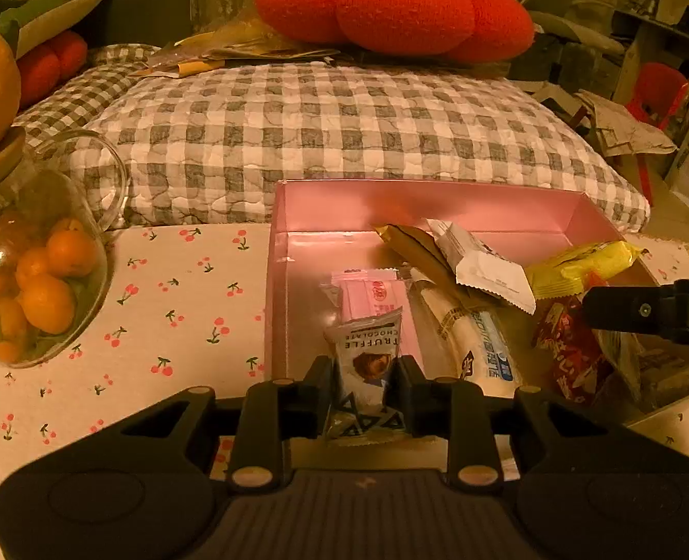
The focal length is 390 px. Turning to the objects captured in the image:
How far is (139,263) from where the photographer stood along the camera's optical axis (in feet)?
0.83

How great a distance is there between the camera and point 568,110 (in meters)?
1.44

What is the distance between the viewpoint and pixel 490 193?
0.27 meters

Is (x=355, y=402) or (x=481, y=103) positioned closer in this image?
(x=355, y=402)

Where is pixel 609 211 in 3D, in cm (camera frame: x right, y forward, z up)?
(26.7, 31.5, 6.9)

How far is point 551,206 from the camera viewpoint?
284 millimetres

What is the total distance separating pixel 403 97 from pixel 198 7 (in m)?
1.82

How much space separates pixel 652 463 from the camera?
4.9 cm

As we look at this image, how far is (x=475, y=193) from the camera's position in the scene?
27.3 cm

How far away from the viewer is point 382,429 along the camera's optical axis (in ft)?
0.45

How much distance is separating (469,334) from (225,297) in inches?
5.91

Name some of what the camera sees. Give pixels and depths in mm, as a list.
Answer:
- chocolate packet (368, 364): 140 mm

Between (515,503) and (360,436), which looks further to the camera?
(360,436)

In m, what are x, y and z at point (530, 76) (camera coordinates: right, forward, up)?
(0.944, 1.597, 1.050)

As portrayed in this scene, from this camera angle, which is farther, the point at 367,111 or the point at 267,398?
the point at 367,111

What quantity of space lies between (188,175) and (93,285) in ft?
0.35

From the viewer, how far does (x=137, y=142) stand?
0.846 ft

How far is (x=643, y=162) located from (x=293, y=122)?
4.162ft
